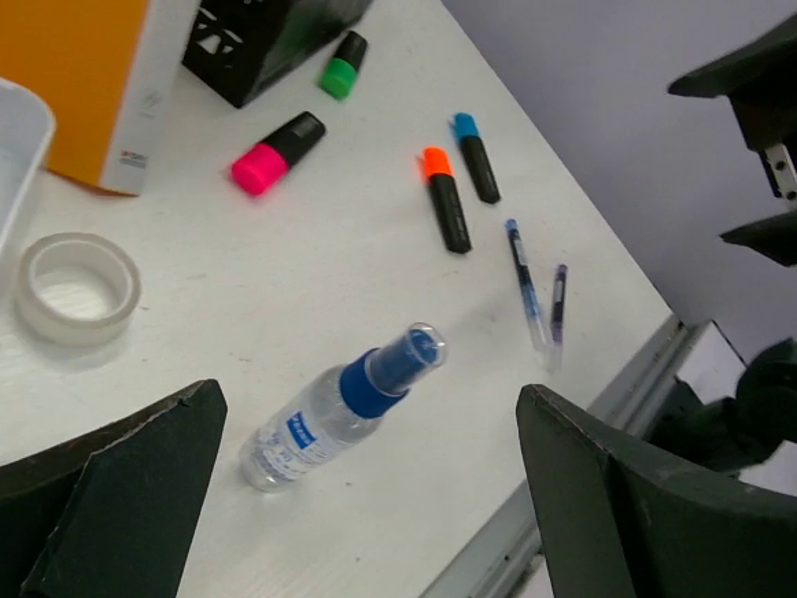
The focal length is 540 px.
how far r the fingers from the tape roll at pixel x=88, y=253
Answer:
18.2 centimetres
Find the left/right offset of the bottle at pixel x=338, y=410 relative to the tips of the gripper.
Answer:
1.3 centimetres left
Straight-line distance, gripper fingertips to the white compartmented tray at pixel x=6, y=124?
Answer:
22.7 centimetres
